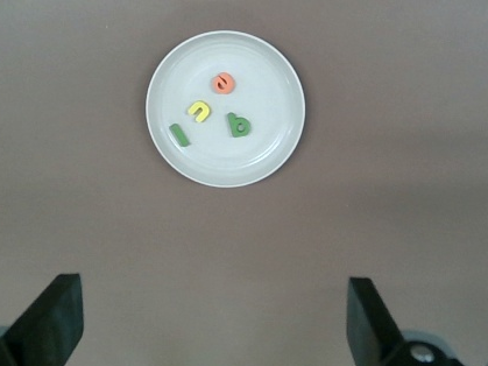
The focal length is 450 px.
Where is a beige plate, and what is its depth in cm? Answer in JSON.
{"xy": [268, 149], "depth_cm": 58.8}
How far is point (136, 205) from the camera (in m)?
0.615
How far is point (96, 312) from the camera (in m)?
0.649
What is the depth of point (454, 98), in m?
0.580
